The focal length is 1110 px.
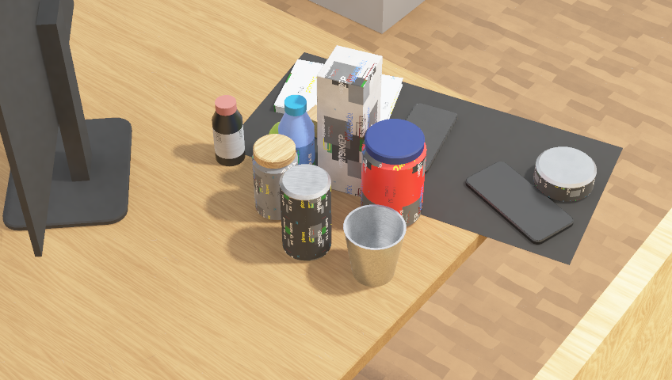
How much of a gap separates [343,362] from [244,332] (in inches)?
5.22

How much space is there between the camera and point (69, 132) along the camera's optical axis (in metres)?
1.50

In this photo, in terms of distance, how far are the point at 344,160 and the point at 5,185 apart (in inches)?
19.11

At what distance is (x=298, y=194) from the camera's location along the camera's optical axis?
1.39 m

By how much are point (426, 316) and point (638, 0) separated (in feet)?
4.41

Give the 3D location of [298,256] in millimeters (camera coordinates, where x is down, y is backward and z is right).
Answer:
(87, -1460, -50)

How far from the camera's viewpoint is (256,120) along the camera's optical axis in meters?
1.68

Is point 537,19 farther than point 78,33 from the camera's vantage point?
Yes

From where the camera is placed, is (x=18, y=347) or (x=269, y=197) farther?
(x=269, y=197)

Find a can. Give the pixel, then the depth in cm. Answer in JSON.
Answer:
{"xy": [306, 212], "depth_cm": 140.1}

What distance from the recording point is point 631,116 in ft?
9.17

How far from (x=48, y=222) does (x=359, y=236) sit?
1.401ft

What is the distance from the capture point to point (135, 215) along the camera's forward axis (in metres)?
1.53

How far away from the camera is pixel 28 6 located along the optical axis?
1.34m

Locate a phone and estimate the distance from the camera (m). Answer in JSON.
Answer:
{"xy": [519, 203], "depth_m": 1.537}

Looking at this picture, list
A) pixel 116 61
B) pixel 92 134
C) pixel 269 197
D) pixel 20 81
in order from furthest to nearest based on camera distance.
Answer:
1. pixel 116 61
2. pixel 92 134
3. pixel 269 197
4. pixel 20 81

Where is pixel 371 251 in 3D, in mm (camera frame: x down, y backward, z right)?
(76, -1374, 44)

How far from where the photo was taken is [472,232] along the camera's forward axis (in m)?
1.51

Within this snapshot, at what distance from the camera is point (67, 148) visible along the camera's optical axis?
1522 mm
